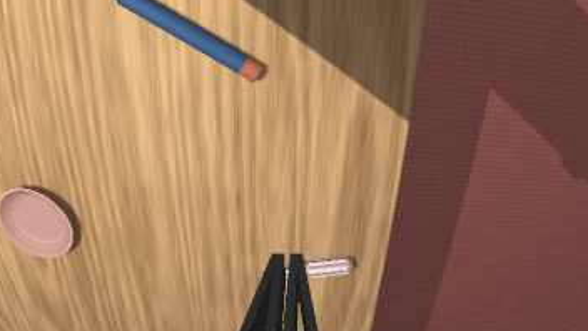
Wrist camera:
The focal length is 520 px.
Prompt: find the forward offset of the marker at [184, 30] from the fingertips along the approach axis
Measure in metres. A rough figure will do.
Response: 0.27 metres.

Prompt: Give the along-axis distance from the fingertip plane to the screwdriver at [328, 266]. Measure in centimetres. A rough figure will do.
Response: 27 centimetres.

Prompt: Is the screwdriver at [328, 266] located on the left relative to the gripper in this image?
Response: No.

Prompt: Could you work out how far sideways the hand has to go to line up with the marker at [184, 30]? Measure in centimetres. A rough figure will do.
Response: Left by 10 centimetres.

